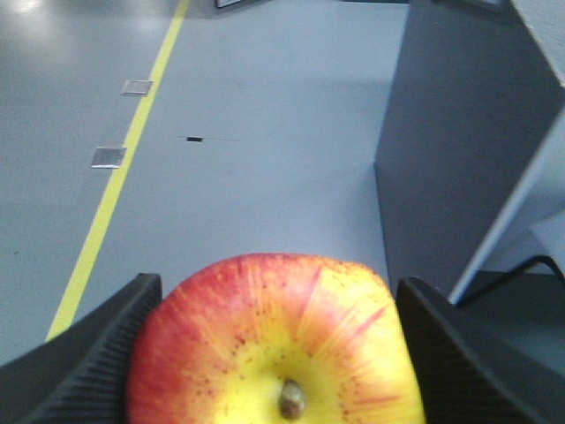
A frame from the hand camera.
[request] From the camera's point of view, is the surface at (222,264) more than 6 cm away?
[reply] yes
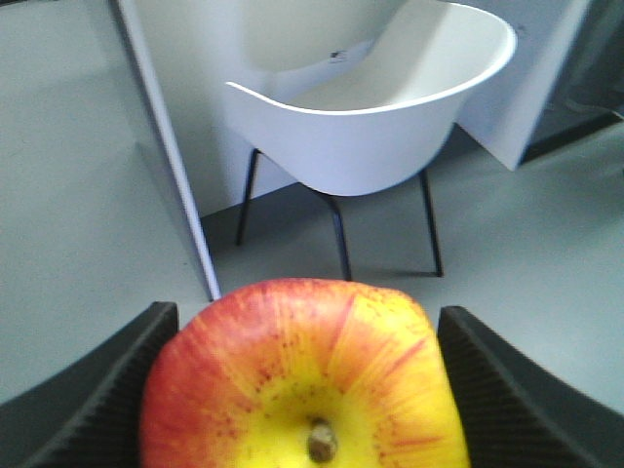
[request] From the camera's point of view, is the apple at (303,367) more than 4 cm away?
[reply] yes
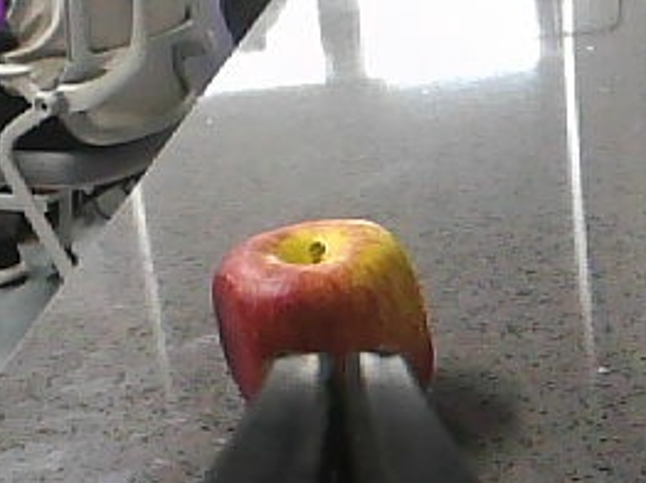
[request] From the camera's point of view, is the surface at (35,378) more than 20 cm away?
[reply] yes
